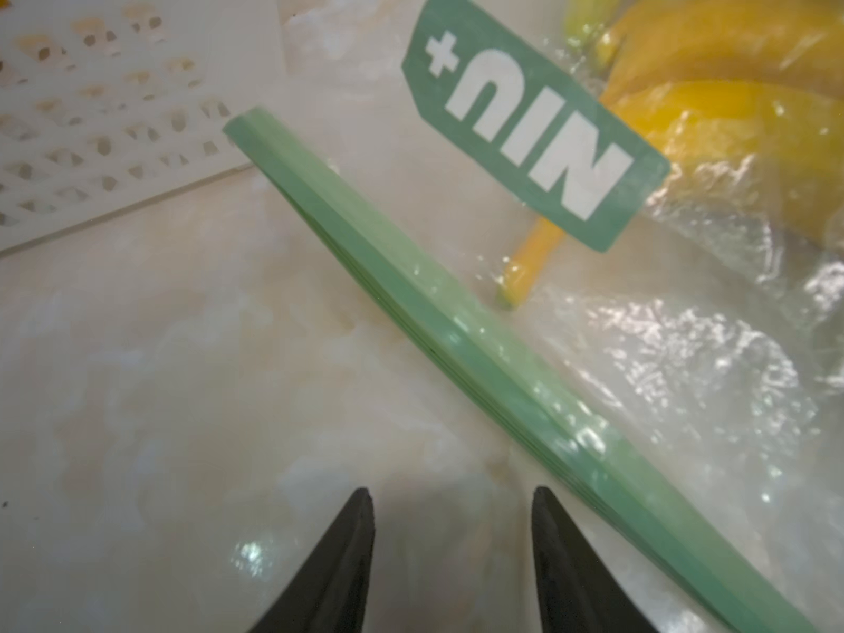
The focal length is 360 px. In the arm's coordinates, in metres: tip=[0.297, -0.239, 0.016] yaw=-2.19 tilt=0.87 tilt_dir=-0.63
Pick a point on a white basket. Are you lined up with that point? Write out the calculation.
White basket: at (97, 93)
Going straight down, the gripper lands at: (454, 505)
Offset right in the picture ≈ -0.089 m
Offset up in the picture ≈ 0.091 m
Picture right, in the arm's axes = (cos(yaw), sin(yaw)) = (cos(-2.19), sin(-2.19)) = (-0.580, -0.814)
Picture up, in the arm's axes = (-sin(yaw), cos(yaw)) = (0.814, -0.580)
Move = offset right * picture right + offset up * picture up = -0.089 * (-0.580, -0.814) + 0.091 * (0.814, -0.580) = (0.126, 0.020) m
New position = tip + move = (0.297, -0.239) + (0.126, 0.020) = (0.423, -0.219) m
Distance to move = sqrt(0.126^2 + 0.020^2) = 0.128 m
Lined up (within 0.02 m)? 0.128 >= 0.02, so no
